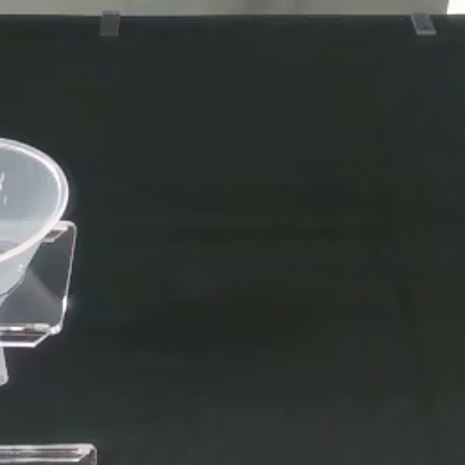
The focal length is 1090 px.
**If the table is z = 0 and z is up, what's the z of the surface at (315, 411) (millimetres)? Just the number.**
0

